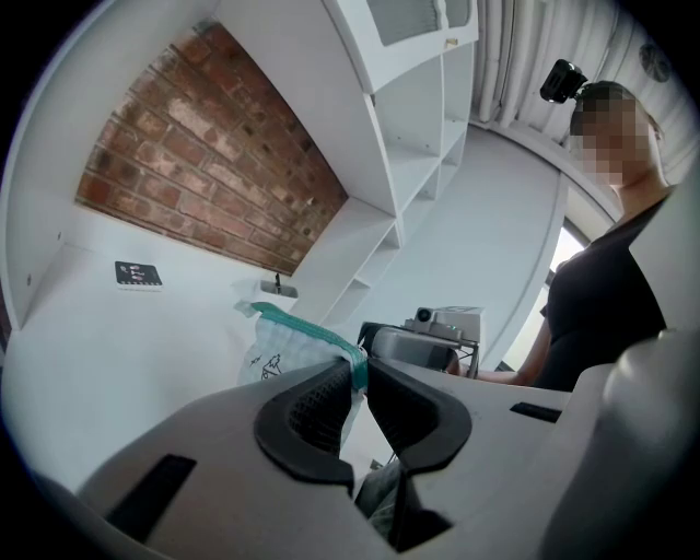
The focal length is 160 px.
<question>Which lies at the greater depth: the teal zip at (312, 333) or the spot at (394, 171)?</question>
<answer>the spot at (394, 171)</answer>
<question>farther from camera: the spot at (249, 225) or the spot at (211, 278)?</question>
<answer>the spot at (249, 225)</answer>
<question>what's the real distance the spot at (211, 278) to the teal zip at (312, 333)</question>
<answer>46.8 centimeters</answer>
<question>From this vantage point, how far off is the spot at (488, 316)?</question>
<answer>75.8 centimeters</answer>
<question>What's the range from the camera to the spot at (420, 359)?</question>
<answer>12.2 centimeters</answer>
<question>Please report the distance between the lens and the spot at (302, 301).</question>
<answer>61.9 centimeters</answer>
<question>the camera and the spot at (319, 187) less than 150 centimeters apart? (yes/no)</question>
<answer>yes</answer>
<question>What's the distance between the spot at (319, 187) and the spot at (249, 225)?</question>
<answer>31.0 centimeters</answer>
